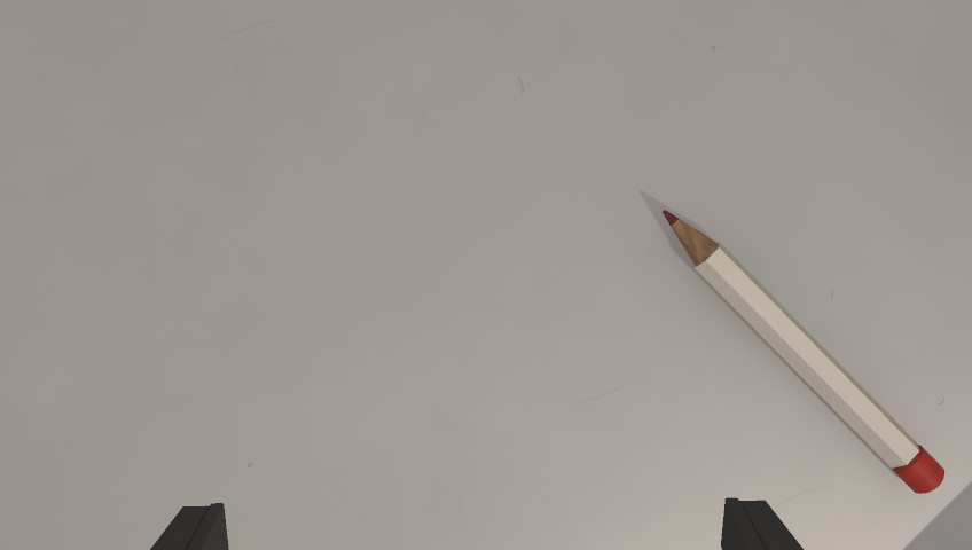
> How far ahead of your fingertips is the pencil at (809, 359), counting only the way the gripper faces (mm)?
About 108 millimeters.
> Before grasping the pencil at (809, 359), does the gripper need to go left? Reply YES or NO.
NO.
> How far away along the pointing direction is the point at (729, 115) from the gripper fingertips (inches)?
About 5.6 inches.
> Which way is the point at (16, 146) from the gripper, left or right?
Left.
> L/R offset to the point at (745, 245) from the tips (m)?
Right: 0.080 meters.
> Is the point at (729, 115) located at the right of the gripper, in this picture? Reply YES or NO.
YES.
